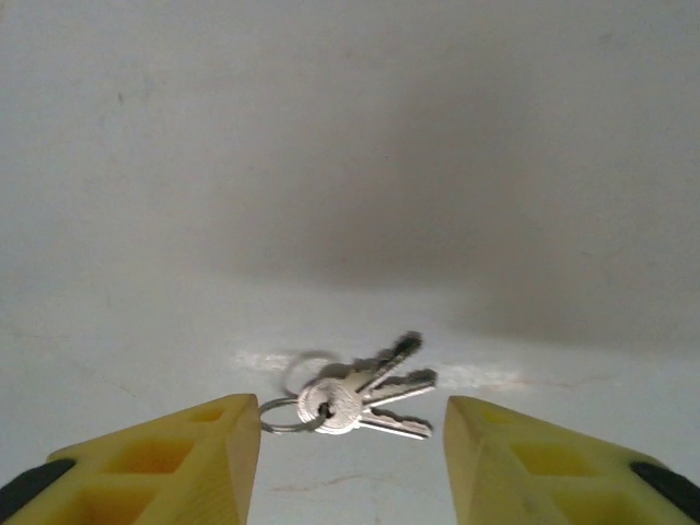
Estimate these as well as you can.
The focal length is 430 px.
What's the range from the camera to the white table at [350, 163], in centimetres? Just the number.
10.5
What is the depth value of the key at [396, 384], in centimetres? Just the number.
12.1
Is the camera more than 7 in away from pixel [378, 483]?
No
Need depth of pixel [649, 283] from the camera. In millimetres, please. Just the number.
97
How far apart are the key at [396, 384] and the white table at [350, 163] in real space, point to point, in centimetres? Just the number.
6.2
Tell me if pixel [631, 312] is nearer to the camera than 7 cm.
No
